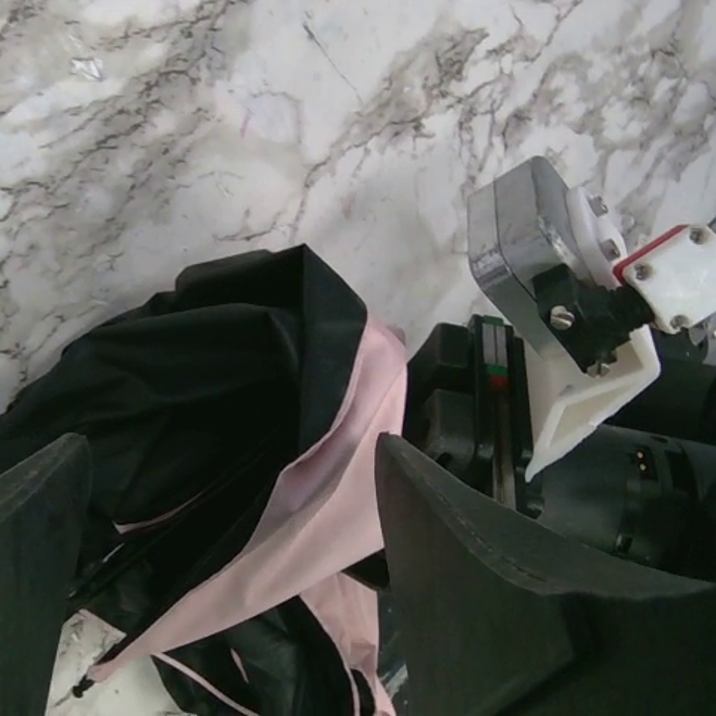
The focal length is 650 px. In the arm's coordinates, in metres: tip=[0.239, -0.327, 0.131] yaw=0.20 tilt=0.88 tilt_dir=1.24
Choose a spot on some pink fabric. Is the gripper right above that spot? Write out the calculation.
Pink fabric: pixel (315, 533)
Spot straight below the gripper: (177, 421)
Gap right in the image ≈ 0.021 m
Gap up in the image ≈ -0.025 m
Image right, in the arm's axes = (cos(yaw), sin(yaw)) = (cos(0.20), sin(0.20)) = (0.980, 0.199)
Image up, in the arm's axes = (-sin(yaw), cos(yaw)) = (-0.199, 0.980)
Move = gap right * image right + gap up * image up = 0.021 * (0.980, 0.199) + (-0.025) * (-0.199, 0.980) = (0.026, -0.020) m
Goal = tip + move = (0.239, -0.327) + (0.026, -0.020) = (0.265, -0.347) m
Length of the move = sqrt(0.026^2 + (-0.020)^2) = 0.033 m
Lined up (within 0.02 m)? 0.033 >= 0.02, so no
